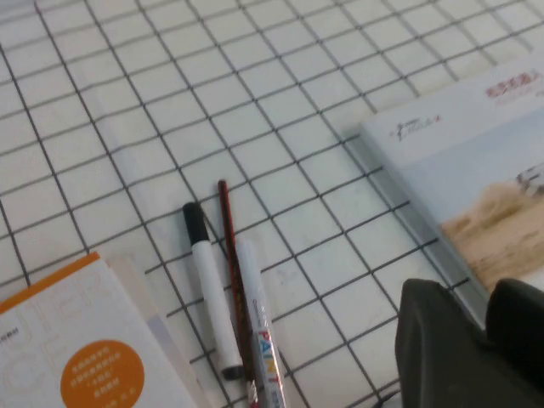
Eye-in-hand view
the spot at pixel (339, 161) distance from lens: 17.9 inches
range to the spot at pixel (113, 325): 13.1 inches
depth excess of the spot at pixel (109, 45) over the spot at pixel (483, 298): 4.6 inches
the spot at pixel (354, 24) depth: 21.3 inches
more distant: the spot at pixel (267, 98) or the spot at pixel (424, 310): the spot at pixel (267, 98)
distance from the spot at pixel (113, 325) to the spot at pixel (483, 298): 10.6 inches
